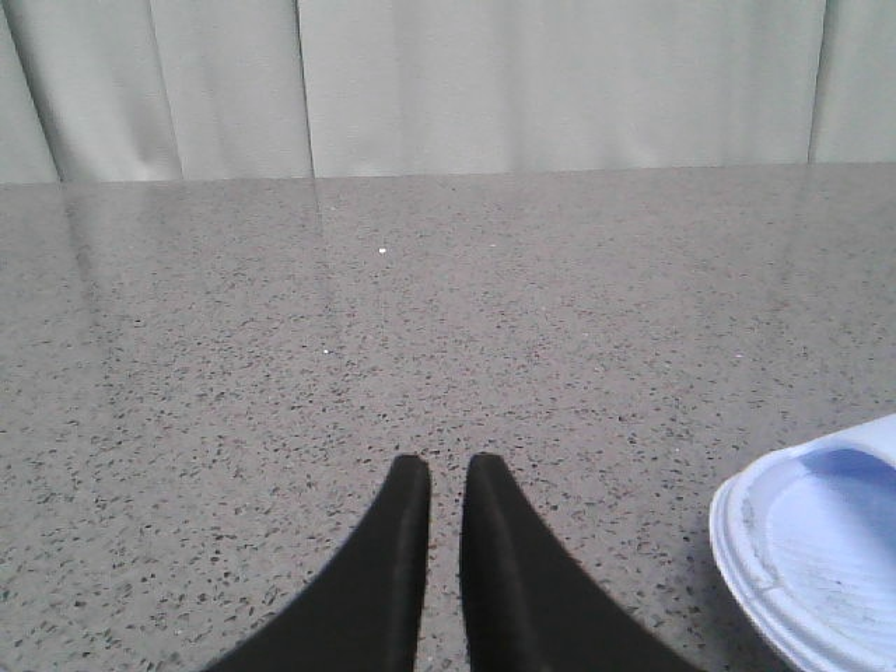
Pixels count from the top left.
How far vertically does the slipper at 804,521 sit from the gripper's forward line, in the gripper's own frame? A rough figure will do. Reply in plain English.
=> You need 5 cm down.
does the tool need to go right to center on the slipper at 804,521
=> yes
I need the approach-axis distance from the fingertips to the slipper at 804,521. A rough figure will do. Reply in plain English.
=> That'd be 6 cm.
